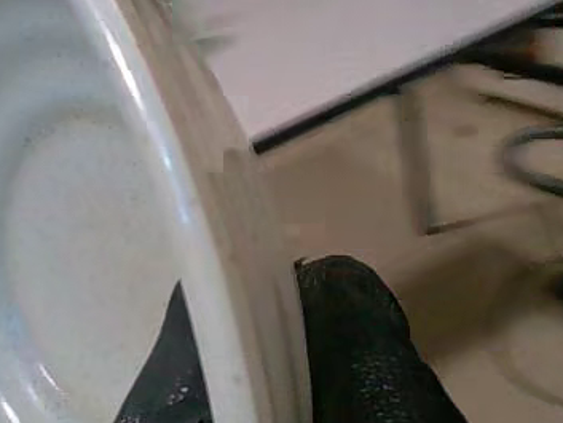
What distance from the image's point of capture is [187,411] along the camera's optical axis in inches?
2.41

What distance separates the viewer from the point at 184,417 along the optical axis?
6.1cm

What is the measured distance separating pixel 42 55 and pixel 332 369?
0.08 m

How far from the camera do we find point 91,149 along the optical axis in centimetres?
11.3

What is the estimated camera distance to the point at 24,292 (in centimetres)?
13.8

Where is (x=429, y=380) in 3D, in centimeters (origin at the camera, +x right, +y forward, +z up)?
(1.5, 6.8, -1.7)

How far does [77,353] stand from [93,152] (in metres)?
0.05

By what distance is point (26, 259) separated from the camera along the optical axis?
5.30 inches

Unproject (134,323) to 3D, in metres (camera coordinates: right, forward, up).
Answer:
(-0.028, 0.121, -0.021)

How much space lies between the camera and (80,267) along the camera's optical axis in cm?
12.6

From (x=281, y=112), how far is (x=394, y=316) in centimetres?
42.5

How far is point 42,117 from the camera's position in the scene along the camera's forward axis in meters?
0.12

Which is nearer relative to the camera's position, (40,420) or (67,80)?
(67,80)

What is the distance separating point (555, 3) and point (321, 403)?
52.2 centimetres

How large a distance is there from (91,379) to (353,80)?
0.40 metres

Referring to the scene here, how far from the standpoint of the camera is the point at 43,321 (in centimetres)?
13.8

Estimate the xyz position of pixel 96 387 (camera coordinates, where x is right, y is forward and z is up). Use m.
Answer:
(-0.040, 0.135, -0.038)

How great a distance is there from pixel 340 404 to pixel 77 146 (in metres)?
0.07

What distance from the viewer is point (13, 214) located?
132mm
